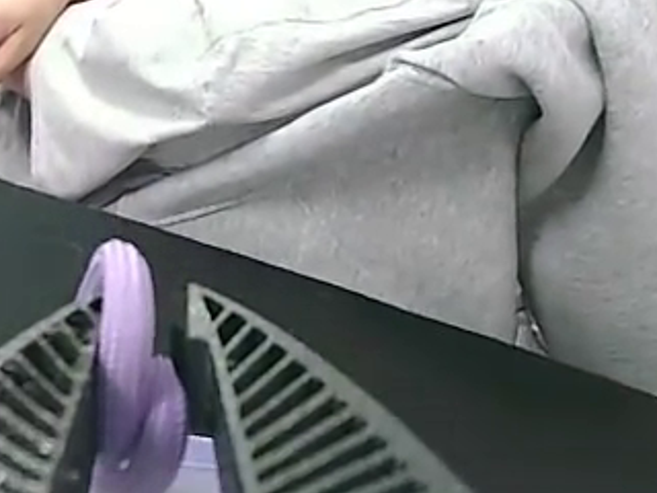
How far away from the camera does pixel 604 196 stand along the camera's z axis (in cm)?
53.7

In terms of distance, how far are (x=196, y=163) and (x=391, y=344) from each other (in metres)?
0.164

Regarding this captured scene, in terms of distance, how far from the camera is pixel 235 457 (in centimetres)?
10.2

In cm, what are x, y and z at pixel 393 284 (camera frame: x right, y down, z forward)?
(3.8, 2.2, 56.7)

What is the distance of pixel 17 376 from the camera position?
0.108m

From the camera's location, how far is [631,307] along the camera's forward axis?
1.881ft

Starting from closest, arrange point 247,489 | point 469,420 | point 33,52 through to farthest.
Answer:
point 247,489 < point 469,420 < point 33,52

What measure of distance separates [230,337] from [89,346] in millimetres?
18

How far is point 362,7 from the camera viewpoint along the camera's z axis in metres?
0.542

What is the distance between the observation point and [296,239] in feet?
1.847

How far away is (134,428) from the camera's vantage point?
0.395ft

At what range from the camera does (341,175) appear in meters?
0.536

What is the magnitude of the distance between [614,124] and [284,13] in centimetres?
19.3

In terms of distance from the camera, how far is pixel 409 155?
522mm

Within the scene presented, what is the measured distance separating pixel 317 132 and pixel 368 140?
0.094ft

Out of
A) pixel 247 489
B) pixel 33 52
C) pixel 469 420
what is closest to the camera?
pixel 247 489

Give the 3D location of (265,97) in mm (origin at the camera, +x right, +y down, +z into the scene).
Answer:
(-35, -85, 527)

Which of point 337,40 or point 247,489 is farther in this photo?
point 337,40

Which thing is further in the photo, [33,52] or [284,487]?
[33,52]

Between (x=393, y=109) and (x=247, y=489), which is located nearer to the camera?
(x=247, y=489)

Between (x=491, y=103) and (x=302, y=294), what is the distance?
0.145 metres

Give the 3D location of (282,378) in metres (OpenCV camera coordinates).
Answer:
(-0.006, 0.015, 0.112)

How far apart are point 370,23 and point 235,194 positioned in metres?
0.129
